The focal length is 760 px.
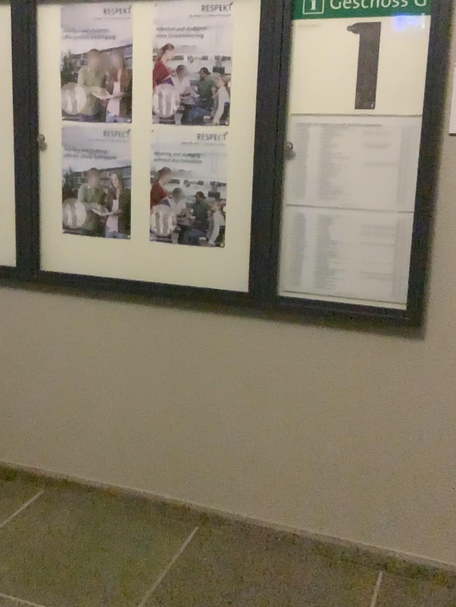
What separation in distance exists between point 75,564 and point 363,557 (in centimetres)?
99

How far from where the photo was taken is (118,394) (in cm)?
299

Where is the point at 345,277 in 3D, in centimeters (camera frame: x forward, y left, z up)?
(259, -40, 9)

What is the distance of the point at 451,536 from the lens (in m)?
2.65

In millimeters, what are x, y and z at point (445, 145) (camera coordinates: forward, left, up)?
(2401, -682, 498)

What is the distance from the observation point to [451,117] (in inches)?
93.5

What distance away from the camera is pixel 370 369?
2.64 meters

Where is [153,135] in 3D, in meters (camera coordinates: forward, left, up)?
(2.71, 0.27, 0.61)

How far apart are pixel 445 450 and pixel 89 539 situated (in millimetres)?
1280

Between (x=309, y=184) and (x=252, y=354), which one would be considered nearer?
(x=309, y=184)

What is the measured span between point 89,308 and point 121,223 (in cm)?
37

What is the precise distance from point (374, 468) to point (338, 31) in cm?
148

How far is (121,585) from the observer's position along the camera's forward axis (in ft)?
8.26

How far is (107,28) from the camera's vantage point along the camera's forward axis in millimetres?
2671

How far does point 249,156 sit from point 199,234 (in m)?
0.34

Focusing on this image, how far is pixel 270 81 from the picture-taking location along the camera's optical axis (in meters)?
2.50

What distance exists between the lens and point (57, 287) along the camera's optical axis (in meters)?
2.95

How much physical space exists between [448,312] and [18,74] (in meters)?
1.77

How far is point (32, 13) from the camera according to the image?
272cm
